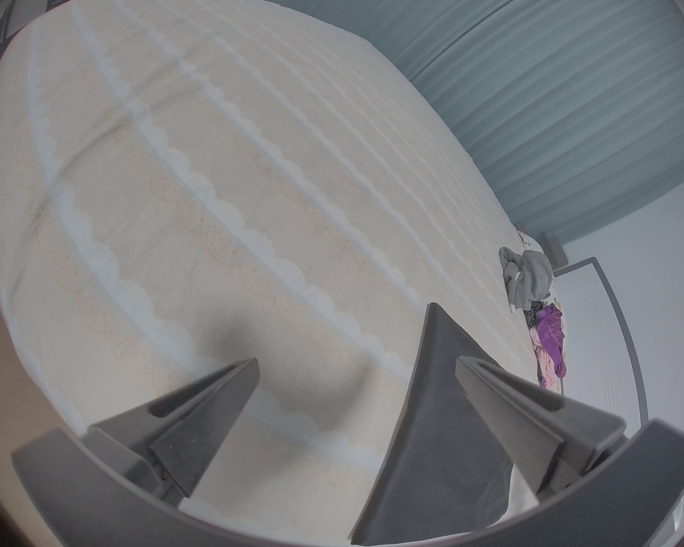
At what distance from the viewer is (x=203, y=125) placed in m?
0.135

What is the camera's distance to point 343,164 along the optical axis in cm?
22.3

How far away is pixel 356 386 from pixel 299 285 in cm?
8.3

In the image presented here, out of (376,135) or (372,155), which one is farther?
(376,135)

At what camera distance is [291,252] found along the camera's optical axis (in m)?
0.152

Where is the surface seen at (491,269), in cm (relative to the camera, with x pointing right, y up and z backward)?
(34.4, 0.5, -42.9)

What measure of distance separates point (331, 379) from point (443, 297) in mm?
183

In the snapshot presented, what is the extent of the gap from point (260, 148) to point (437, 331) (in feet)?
0.801

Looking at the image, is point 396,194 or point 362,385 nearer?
point 362,385

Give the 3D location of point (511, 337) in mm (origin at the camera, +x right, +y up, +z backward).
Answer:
(369, -147, -386)

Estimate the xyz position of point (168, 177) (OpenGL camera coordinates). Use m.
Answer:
(-0.115, 0.061, -0.112)

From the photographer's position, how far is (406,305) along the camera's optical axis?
207 mm

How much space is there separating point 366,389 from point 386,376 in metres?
0.023

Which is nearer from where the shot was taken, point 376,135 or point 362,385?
point 362,385

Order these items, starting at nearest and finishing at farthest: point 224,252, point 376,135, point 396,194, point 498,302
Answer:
point 224,252, point 396,194, point 376,135, point 498,302

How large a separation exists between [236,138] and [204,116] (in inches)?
1.41

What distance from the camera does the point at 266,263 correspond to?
0.139 m

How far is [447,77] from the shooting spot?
92.6cm

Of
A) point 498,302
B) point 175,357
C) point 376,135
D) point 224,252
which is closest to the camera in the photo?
point 175,357

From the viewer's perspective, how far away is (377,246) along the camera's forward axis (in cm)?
21.0

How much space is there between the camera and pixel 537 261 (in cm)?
45.9

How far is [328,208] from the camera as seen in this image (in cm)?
18.7

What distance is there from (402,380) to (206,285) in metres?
0.166
